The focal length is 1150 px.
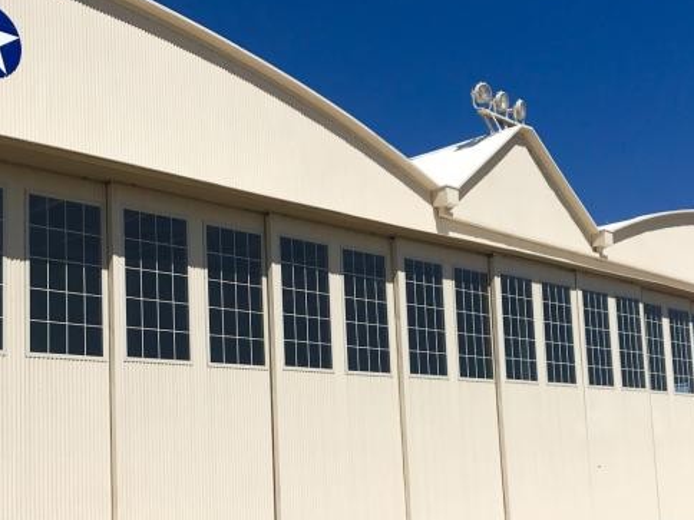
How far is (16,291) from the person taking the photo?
1859 centimetres

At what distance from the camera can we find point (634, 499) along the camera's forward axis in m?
32.8

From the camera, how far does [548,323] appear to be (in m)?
30.6

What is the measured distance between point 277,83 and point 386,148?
3376 millimetres

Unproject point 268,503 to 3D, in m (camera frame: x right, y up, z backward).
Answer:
(-1.50, -4.68, -22.11)

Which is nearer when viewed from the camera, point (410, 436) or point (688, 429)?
point (410, 436)

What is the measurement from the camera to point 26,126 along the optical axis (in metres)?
18.7

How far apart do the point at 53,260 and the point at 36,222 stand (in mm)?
677

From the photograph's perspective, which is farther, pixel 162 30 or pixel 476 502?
pixel 476 502

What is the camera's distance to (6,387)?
59.9 feet

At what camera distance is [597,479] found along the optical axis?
103 feet

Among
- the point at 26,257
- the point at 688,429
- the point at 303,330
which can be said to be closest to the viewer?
the point at 26,257

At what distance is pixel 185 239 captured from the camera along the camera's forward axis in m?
21.6

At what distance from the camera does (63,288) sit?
19364 mm

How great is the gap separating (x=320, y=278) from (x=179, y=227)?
381 centimetres

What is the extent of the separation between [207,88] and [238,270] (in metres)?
3.54

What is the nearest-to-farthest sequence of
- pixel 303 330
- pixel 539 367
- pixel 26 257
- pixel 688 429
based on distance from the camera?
pixel 26 257 < pixel 303 330 < pixel 539 367 < pixel 688 429

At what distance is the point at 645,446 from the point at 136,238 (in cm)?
1896

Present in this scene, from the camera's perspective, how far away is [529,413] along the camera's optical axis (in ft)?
95.9

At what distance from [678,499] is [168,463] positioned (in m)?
20.0

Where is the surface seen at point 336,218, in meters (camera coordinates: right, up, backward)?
(-0.23, 0.88, -24.50)

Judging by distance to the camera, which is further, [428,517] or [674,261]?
[674,261]

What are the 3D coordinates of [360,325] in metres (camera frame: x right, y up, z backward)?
(0.30, -1.43, -24.91)
